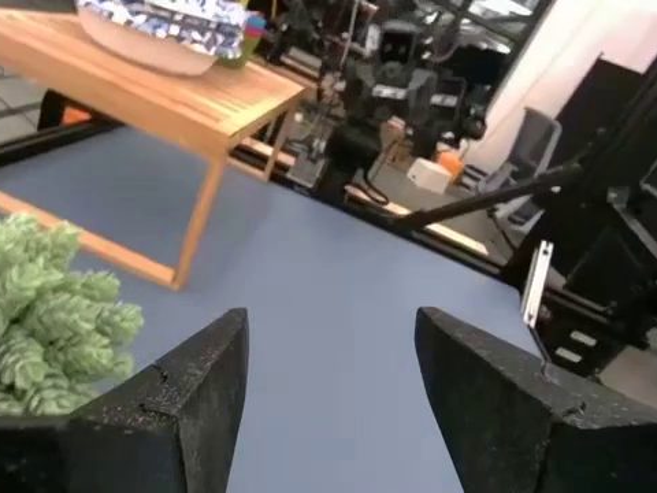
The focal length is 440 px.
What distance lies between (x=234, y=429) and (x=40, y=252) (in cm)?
18.0

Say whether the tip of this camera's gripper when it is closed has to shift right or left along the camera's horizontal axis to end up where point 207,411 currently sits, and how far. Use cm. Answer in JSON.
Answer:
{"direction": "left", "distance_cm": 2.0}

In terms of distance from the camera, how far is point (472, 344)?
84 mm

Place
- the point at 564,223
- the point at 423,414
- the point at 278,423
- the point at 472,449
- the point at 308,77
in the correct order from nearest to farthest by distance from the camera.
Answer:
the point at 472,449 → the point at 278,423 → the point at 423,414 → the point at 564,223 → the point at 308,77

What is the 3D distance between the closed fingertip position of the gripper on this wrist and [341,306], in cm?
45.3

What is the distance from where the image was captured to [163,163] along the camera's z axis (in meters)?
0.698

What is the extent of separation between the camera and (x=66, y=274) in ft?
0.745

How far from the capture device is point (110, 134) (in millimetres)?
703

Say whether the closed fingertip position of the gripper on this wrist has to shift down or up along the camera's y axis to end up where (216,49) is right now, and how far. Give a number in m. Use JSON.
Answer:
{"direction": "up", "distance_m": 0.212}

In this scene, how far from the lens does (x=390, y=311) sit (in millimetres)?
602

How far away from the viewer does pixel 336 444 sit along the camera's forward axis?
0.369m

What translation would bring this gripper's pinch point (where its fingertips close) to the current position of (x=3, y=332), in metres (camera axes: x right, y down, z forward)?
(-0.143, 0.017, 0.071)

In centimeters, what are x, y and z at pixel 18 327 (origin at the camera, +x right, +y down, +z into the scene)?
(-14.0, 3.7, 18.8)

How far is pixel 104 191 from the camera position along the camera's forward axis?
0.549 m

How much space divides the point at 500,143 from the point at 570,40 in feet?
3.477

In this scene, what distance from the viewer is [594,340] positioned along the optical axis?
857mm

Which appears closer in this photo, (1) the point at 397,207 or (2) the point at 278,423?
(2) the point at 278,423

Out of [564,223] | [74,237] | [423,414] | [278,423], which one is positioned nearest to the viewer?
[74,237]

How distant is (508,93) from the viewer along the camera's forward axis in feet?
14.940

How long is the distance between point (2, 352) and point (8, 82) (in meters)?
3.876

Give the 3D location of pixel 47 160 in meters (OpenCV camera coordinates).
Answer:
(-0.368, -0.112, 0.549)

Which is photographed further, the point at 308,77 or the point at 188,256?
the point at 308,77

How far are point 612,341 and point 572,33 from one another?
4383 millimetres

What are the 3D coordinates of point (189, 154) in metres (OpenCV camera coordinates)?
(-0.250, -0.166, 0.779)

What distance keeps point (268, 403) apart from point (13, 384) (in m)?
0.226

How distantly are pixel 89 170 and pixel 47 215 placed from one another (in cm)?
15.1

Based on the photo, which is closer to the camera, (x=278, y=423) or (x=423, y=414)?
(x=278, y=423)
